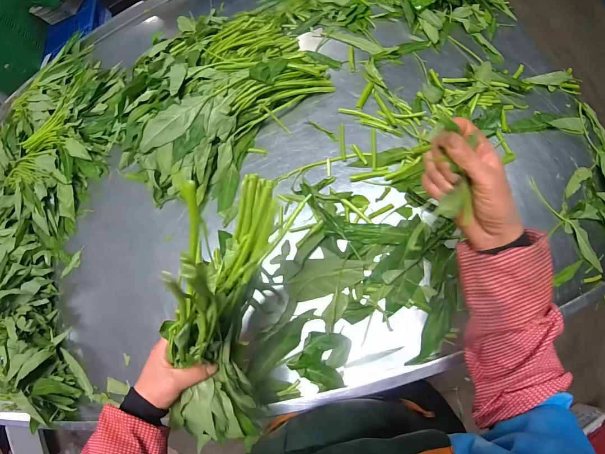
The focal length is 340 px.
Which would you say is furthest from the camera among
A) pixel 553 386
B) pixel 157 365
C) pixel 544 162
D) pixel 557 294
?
pixel 544 162

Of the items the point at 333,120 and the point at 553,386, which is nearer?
the point at 553,386

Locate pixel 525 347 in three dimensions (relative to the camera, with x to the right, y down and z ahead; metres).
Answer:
(0.231, 0.115, 0.280)

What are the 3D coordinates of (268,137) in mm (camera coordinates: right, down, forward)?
(-61, -166, 614)

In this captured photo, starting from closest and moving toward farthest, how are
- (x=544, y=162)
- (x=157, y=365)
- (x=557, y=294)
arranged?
(x=157, y=365), (x=557, y=294), (x=544, y=162)

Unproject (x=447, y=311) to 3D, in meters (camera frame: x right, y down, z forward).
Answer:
(0.225, 0.124, 0.480)

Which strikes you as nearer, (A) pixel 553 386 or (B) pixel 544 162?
(A) pixel 553 386

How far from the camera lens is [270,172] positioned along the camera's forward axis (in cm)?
59.3

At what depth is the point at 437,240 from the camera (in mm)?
505

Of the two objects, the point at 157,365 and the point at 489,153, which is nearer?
the point at 489,153

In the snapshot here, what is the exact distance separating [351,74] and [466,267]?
43.8 centimetres

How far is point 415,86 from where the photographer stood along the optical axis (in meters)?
0.59

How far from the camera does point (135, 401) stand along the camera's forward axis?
0.33m

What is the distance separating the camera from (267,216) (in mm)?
341

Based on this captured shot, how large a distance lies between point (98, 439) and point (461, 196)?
0.46 m

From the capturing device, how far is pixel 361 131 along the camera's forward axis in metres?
0.58

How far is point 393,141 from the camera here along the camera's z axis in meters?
0.57

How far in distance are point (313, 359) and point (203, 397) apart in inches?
7.62

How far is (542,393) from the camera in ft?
0.82

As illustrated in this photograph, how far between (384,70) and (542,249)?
46.0 cm

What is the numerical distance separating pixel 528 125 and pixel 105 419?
80.7 centimetres

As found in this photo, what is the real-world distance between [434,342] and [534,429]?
0.878ft

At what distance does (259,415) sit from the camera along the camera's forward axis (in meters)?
0.43
